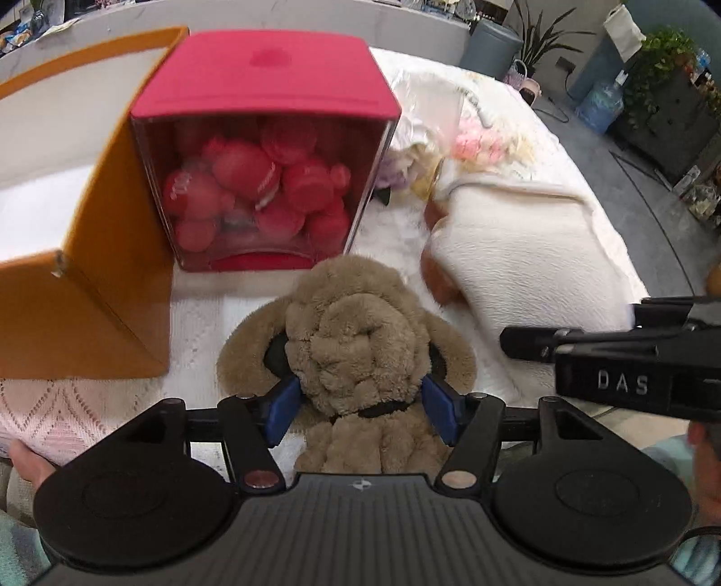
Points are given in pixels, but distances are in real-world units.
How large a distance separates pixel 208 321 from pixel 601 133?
2.66 metres

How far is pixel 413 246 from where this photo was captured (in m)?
0.26

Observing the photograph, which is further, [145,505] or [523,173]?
[523,173]

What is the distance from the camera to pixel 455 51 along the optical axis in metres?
1.31

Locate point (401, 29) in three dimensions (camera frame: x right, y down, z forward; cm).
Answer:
(18.9, -129.1, 120.1)

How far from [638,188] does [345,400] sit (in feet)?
7.75

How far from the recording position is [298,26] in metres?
1.14

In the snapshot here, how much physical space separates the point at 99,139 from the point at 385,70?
15.56 inches

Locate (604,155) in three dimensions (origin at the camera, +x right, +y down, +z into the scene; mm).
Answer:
(1518, -913, 1547)

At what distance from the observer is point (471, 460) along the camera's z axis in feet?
0.22

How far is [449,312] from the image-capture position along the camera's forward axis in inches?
9.45

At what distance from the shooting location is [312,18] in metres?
1.11

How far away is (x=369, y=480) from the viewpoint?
61mm

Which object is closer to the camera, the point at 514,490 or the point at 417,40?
the point at 514,490

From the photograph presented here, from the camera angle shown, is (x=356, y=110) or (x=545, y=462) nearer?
(x=545, y=462)

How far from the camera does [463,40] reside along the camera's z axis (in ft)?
4.11

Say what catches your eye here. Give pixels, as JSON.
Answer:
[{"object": "brown plush toy", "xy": [355, 347]}, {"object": "open orange cardboard box", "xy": [90, 288]}]

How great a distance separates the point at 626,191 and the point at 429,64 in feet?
5.44
